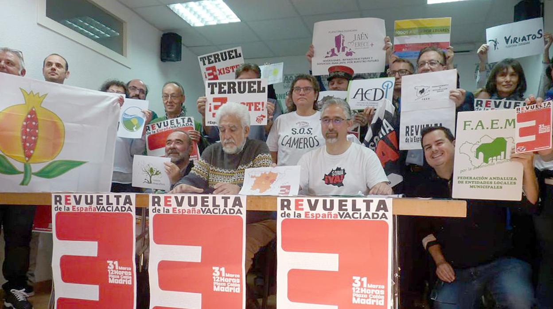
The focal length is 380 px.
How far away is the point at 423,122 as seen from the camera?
7.98 feet

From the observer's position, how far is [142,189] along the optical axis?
3.37 meters

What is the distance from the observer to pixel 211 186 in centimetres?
229

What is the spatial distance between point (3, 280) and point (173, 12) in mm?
4065

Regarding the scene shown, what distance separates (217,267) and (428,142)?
1408mm

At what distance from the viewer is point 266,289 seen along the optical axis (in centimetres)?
204

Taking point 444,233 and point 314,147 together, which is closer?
point 444,233

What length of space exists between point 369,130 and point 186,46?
536 centimetres

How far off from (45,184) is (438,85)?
2.33m

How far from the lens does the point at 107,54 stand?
505 centimetres

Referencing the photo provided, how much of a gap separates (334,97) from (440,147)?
3.77ft

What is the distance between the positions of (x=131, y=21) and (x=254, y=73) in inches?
131

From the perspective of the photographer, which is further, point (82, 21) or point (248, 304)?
point (82, 21)

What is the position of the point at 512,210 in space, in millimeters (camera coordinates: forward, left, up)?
(1945, -1198, -282)

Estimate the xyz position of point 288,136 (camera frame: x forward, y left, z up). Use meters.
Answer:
(2.79, -0.09, 0.13)

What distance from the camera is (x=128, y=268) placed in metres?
1.55

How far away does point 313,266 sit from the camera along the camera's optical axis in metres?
1.33

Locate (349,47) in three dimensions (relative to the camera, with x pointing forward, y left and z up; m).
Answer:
(3.27, -0.62, 0.91)

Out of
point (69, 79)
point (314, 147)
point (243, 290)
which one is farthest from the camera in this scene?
point (69, 79)

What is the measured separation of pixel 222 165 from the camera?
7.68 feet

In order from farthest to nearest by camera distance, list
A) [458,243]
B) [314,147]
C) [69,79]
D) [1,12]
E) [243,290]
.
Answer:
[69,79], [1,12], [314,147], [458,243], [243,290]

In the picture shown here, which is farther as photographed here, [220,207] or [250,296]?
[250,296]

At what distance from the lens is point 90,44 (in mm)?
4762
